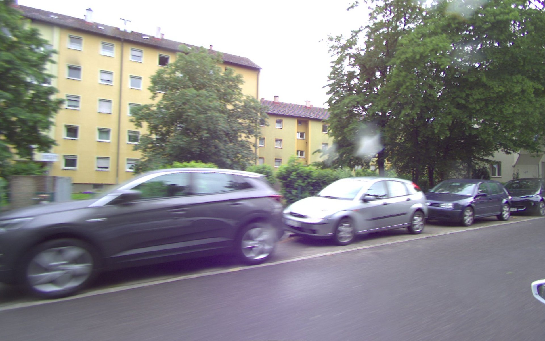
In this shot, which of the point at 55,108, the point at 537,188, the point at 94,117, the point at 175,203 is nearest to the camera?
the point at 175,203

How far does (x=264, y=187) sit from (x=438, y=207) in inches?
263

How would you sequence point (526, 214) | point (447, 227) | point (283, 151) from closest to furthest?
point (447, 227) < point (526, 214) < point (283, 151)

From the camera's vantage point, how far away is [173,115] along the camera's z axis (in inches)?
772

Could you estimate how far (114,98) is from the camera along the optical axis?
2810 centimetres

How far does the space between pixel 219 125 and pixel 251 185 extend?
12143mm

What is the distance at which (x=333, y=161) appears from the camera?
2003cm

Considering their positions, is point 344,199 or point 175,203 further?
point 344,199

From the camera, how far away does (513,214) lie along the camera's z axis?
10997 mm

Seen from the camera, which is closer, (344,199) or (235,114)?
(344,199)

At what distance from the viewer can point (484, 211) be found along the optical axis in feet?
31.1

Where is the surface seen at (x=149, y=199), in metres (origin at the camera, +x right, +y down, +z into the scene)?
(-1.78, 0.37, 3.97)

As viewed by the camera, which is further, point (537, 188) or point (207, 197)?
point (537, 188)

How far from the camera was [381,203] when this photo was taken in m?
6.78

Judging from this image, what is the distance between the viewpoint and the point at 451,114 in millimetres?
15686

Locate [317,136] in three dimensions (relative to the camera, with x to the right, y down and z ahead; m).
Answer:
(6.56, -5.32, 42.92)

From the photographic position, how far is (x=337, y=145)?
67.0 feet

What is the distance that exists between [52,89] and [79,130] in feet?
48.1

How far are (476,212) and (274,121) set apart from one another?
32.8 meters

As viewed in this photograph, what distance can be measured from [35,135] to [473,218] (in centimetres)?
2040

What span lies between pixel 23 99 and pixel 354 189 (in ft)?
57.1

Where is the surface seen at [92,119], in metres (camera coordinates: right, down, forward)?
(-17.75, -5.00, 27.24)

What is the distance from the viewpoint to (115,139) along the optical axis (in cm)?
2806
